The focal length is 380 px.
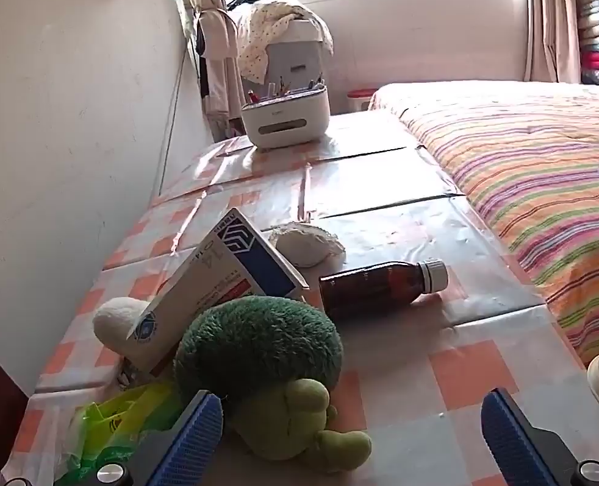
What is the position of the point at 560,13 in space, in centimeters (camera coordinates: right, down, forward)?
(177.5, -180.4, 186.6)

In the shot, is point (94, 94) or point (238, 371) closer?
point (238, 371)

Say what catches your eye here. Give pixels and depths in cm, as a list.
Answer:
- checked tablecloth [410,386]: 25.0 cm
- crumpled white wad [309,246]: 39.5 cm
- green broccoli plush [263,362]: 19.6 cm
- white organiser [285,118]: 83.3 cm
- brown bottle [379,285]: 31.3 cm
- green-yellow plastic bag [117,429]: 22.4 cm

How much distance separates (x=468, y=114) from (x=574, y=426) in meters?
0.872

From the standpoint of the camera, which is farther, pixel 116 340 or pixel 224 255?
pixel 116 340

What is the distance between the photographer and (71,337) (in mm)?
420

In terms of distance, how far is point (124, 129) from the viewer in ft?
3.279

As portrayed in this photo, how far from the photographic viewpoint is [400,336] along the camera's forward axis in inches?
11.64

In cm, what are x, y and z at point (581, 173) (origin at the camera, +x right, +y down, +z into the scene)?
(43.8, -13.1, 47.1)

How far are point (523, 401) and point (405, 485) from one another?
10.3 centimetres

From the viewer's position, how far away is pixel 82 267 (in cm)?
75.2

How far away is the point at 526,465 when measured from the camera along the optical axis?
6.9 centimetres

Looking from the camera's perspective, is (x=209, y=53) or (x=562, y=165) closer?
(x=562, y=165)

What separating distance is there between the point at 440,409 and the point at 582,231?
299 mm

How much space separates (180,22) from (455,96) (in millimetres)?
1235

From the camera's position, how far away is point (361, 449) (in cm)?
18.8

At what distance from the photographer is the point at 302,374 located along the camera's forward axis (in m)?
0.205

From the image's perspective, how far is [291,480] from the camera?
20.7 centimetres
